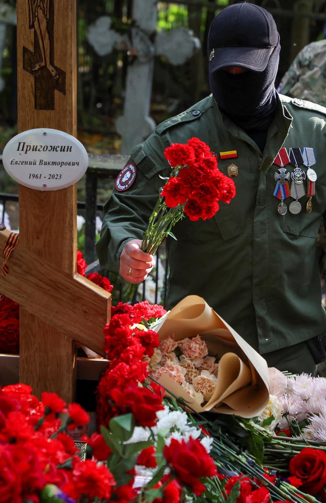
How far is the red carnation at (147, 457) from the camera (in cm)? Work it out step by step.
Endpoints: (151, 446), (151, 468)
Physical size ≈ 4.2 cm
Size in pixels = 468 − 446 = 22 px
Focal length ≈ 1640 px
Depth = focal length × physical size ÷ size in pixels = 1640 × 4.2 ÷ 22 = 313.1 cm
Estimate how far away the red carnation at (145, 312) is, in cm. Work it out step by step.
Endpoints: (130, 315), (162, 306)
Physical size ≈ 7.5 cm
Size in pixels = √((162 − 130)² + (315 − 306)²) = 33 px
Depth = focal length × physical size ÷ size in pixels = 1640 × 7.5 ÷ 33 = 372.7 cm
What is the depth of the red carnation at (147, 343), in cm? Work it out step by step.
Endpoints: (138, 329), (150, 357)
Physical size ≈ 6.2 cm
Size in pixels = √((150 − 138)² + (357 − 329)²) = 30 px
Depth = focal length × physical size ÷ size in pixels = 1640 × 6.2 ÷ 30 = 338.9 cm
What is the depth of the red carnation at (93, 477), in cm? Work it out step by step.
Endpoints: (71, 482), (114, 482)
Physical size ≈ 7.6 cm
Size in pixels = 114 − 71 = 43 px
Depth = focal length × physical size ÷ size in pixels = 1640 × 7.6 ÷ 43 = 289.9 cm
